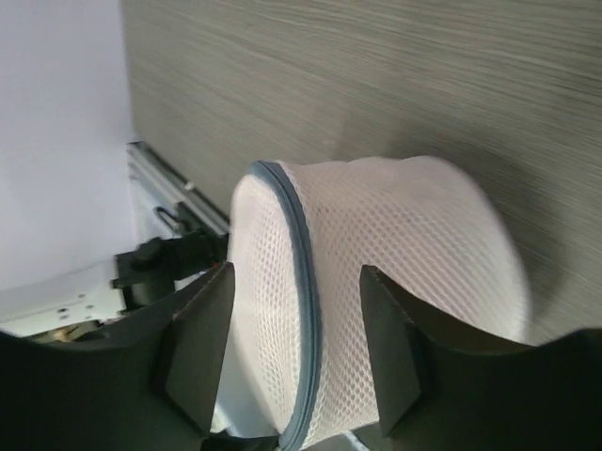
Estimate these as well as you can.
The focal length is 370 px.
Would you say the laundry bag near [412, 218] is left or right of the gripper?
Pretty sure it's right.
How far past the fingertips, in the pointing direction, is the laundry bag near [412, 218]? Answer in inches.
I'd say 1.8 in.
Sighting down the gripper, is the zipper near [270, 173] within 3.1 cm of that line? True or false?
true
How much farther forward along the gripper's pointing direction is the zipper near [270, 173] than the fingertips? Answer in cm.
6.6 cm.
